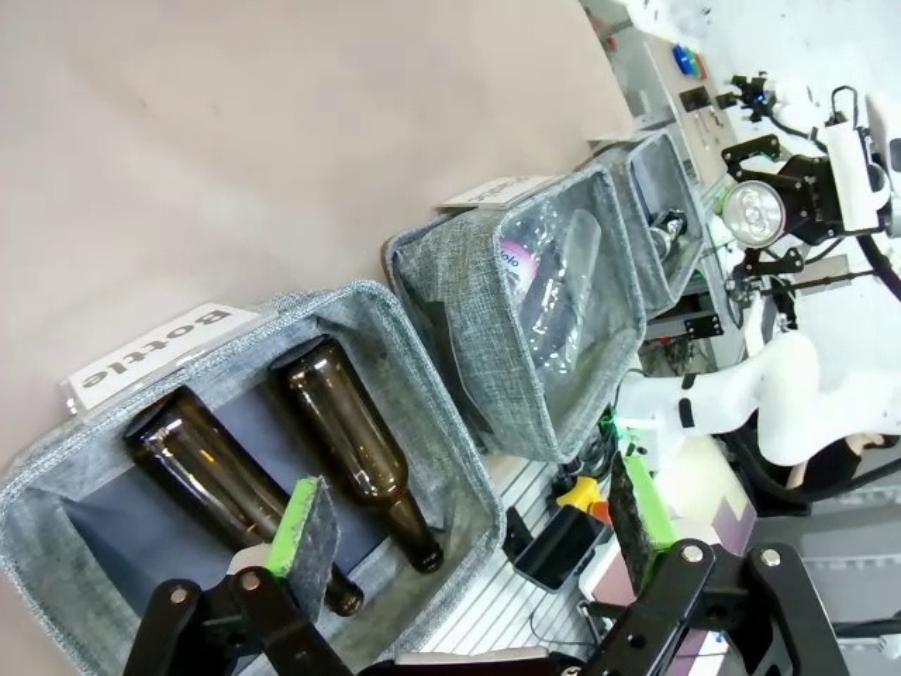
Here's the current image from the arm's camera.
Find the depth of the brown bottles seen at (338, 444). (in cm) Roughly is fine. 33 cm
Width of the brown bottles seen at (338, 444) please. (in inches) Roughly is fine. 2 in
